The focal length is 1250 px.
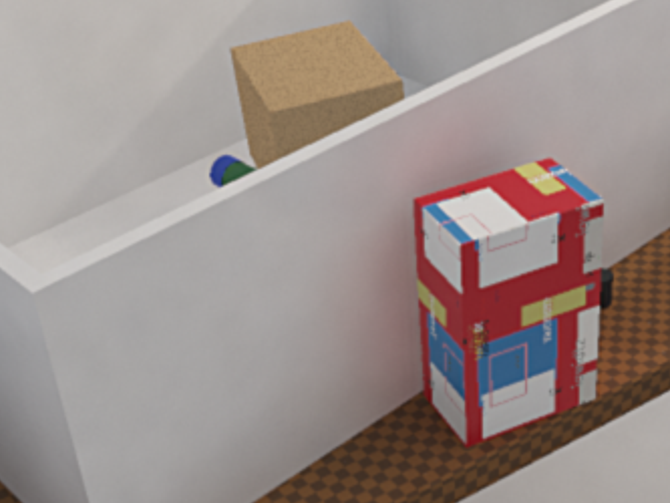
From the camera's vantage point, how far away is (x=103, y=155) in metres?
1.10

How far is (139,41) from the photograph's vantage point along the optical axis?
42.69 inches

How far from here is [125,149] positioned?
1.12 m

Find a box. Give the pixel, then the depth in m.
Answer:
(510, 298), 0.774 m

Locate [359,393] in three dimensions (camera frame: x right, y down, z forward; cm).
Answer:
(1.6, 9.4, 83.1)

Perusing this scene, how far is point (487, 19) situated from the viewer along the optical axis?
1158 millimetres

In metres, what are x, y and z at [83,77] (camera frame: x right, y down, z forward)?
(-0.210, -0.146, 1.061)

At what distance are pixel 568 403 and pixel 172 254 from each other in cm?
31.4

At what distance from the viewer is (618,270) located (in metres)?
0.98

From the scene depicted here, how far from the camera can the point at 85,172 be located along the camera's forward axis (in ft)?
3.60

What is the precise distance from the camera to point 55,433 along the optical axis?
699mm

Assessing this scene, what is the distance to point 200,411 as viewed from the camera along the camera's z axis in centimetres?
73.7
